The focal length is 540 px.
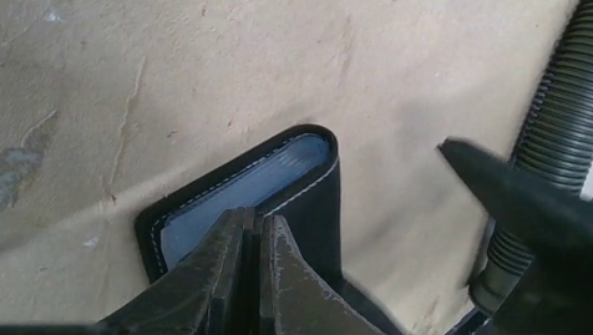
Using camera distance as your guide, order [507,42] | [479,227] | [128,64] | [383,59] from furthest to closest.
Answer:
[479,227] > [507,42] > [383,59] > [128,64]

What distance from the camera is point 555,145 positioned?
1.180ft

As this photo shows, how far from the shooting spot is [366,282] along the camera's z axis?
0.297 meters

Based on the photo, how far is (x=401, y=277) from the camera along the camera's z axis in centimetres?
32.8

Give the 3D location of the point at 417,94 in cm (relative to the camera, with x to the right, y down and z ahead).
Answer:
(5.7, -3.5, 25.1)

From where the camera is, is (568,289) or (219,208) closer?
(219,208)

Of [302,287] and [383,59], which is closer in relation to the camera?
[302,287]

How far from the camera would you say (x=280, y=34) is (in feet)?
0.561

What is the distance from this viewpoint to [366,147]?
0.237 meters

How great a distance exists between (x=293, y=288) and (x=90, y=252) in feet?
0.281

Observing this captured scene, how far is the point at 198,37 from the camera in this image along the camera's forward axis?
148mm

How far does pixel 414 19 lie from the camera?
0.222 m

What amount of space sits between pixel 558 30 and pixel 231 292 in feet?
1.102

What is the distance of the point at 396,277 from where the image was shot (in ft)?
1.056

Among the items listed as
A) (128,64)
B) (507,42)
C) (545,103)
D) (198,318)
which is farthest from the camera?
(545,103)

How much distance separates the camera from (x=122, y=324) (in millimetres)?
74

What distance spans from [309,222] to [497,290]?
25.9 cm

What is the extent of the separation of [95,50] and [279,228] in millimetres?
62

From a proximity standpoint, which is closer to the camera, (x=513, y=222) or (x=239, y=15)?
(x=239, y=15)

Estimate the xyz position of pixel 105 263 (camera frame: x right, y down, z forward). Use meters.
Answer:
(-0.056, 0.028, 0.159)

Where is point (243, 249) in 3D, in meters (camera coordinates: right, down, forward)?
(-0.011, 0.017, 0.111)

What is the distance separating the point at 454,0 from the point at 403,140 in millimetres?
68
